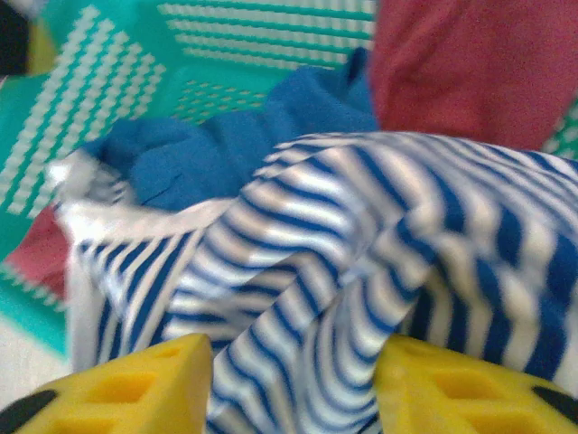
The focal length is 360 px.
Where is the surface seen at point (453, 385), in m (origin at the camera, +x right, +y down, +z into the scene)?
(0.034, 0.033, 0.070)

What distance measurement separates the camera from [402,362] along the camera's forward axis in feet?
0.24

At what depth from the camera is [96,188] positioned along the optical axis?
0.636ft

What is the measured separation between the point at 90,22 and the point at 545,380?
1.111 ft

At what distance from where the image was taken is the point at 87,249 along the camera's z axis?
0.16 m

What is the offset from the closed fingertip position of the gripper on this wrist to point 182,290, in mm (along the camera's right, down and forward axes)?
(-34, -12, 19)

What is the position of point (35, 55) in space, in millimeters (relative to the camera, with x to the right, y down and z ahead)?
(-166, -108, 234)

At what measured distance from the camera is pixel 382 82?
19.4 centimetres

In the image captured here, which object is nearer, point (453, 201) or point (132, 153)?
point (453, 201)

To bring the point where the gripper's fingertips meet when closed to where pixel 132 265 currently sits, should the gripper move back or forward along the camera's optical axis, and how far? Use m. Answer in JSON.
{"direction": "forward", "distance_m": 0.056}

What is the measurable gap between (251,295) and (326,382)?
3.2 centimetres

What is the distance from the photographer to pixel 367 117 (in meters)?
0.20

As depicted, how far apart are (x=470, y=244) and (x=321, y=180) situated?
0.04 metres

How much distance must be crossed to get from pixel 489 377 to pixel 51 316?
0.20 meters

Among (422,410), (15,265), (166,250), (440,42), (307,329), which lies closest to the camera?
(422,410)

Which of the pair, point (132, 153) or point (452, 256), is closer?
point (452, 256)

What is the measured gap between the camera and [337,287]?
0.09m

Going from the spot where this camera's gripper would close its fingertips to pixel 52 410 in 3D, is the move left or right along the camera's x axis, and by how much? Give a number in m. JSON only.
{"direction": "left", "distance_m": 0.040}

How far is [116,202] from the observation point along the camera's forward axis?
18.8 centimetres

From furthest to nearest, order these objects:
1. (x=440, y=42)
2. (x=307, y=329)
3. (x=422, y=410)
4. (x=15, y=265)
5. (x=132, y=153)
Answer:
1. (x=132, y=153)
2. (x=15, y=265)
3. (x=440, y=42)
4. (x=307, y=329)
5. (x=422, y=410)

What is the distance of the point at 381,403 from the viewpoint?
0.08 meters

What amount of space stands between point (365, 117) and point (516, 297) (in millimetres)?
149

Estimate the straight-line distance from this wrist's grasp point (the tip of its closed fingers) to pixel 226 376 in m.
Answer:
0.02

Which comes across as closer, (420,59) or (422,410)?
(422,410)

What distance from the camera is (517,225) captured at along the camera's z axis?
68 millimetres

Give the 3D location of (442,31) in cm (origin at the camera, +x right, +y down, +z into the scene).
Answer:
(7.8, -9.2, 17.2)

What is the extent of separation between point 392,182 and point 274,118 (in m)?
0.16
